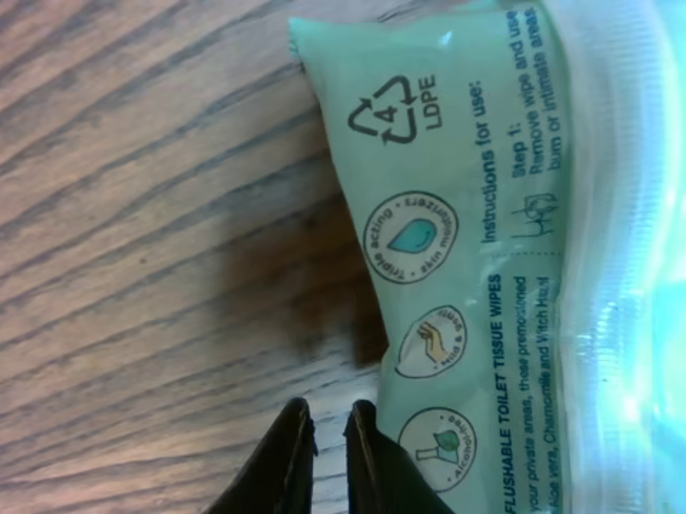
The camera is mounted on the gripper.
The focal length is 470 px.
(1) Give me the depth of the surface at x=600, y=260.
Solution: The surface at x=600, y=260 is at a depth of 6.3 centimetres.
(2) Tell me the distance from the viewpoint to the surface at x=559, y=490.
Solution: Looking through the camera, the surface at x=559, y=490 is about 7.0 centimetres away.
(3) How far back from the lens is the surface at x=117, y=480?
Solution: The surface at x=117, y=480 appears at a camera distance of 12.3 centimetres.
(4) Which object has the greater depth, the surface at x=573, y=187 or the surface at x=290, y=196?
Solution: Given the surface at x=573, y=187 and the surface at x=290, y=196, the farther one from the lens is the surface at x=290, y=196.
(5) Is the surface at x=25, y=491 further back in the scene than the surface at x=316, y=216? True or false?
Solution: true
